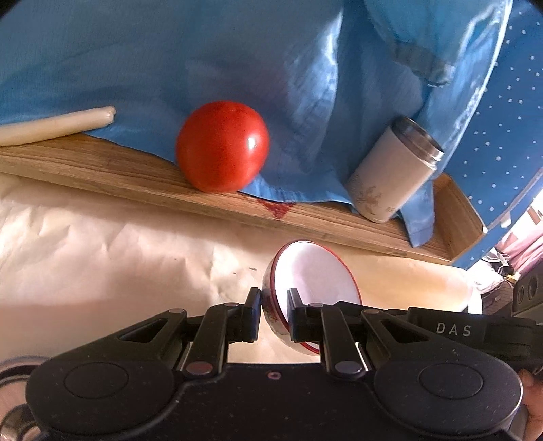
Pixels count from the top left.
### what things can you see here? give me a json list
["red tomato", "pale stick", "white tumbler with a steel top", "white object with a red rim", "wooden edge", "blue plastic sheet", "black gripper"]

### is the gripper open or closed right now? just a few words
closed on a white object

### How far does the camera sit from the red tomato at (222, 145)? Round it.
0.16 meters

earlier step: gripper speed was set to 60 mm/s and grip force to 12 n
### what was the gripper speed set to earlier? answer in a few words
60 mm/s

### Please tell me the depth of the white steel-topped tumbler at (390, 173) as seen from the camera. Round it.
0.23 meters

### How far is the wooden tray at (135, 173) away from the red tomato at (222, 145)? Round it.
0.08 meters

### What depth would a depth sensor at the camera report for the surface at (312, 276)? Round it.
0.19 meters

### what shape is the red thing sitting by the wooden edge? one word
round

